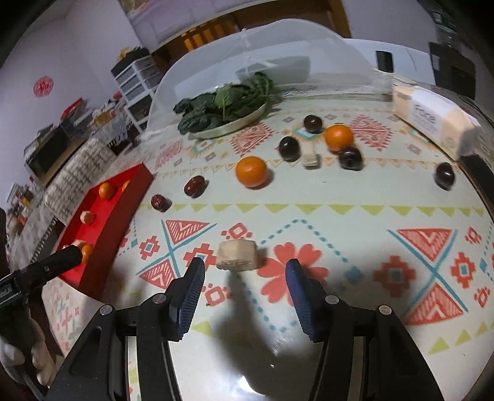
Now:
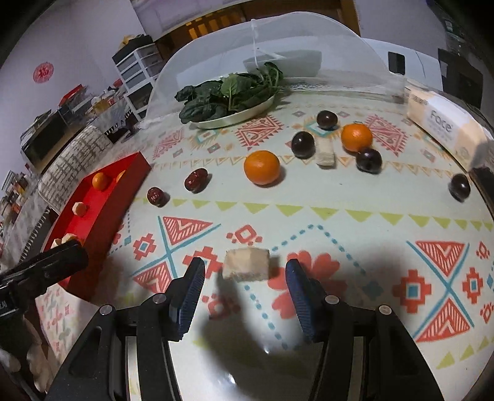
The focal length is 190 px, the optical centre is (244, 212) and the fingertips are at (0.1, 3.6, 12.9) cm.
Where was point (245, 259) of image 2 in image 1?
[233, 248]
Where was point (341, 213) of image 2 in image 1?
[323, 208]
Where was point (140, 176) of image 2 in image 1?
[144, 185]
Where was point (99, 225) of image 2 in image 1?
[107, 231]
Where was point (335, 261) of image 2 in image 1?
[317, 250]
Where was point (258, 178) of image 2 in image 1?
[247, 181]
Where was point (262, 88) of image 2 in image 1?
[253, 98]
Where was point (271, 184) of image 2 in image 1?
[260, 186]
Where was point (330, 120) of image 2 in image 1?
[315, 123]
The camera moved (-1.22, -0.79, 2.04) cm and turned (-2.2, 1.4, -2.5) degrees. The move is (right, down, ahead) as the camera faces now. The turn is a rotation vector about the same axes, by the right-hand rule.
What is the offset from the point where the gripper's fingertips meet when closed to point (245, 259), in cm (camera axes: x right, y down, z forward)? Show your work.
Same point in image 1: (233, 248)
Lens distortion: small
Without the rotation = (233, 248) rotated by (2.2, -1.4, 2.5) degrees = (227, 240)
Disparity in y = 240 − 259 = -19 px
Pixels from centre = 240 − 212 = 28 px
Depth = (focal length × move down − pixels from centre × move ahead) ÷ disparity = (190 × (-0.79) − 28 × 2.04) ÷ (-19) = (-150.1 − 57.12) ÷ (-19) = -207.22 ÷ (-19) = 10.9 cm
Right of the camera = (x − centre x) × depth ÷ focal length = (245 − 244) × 10.9 ÷ 190 = 0.1 cm
Down from the camera = (y − centre y) × depth ÷ focal length = (259 − 212) × 10.9 ÷ 190 = 2.7 cm
From the fingertips = (right, down, depth) − fingertips = (0.1, 2.7, 10.9) − (0.1, 3.6, 12.9) = (0.0, -0.9, -2.0) cm
Between the fingers? maybe
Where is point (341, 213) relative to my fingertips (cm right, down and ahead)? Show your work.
Same point in image 1: (323, 208)
Lens distortion: too large to triangulate
Depth by eye ≈ 14.2 cm
Right of the camera ≈ 8.0 cm
Down from the camera ≈ 0.1 cm
From the fingertips = (right, down, depth) − fingertips = (8.0, 0.1, 14.2) − (0.1, 3.6, 12.9) = (7.9, -3.5, 1.3) cm
Between the fingers? no
